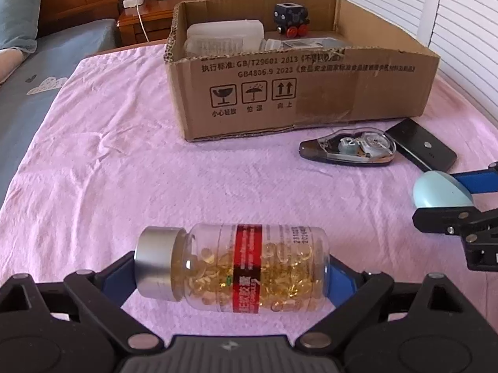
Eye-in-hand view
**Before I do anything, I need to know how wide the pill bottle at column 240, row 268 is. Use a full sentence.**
The pill bottle at column 240, row 268 measures 4.0 centimeters across.

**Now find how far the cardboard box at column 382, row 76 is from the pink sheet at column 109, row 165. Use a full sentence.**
The direct distance between the pink sheet at column 109, row 165 and the cardboard box at column 382, row 76 works out to 24.3 centimeters.

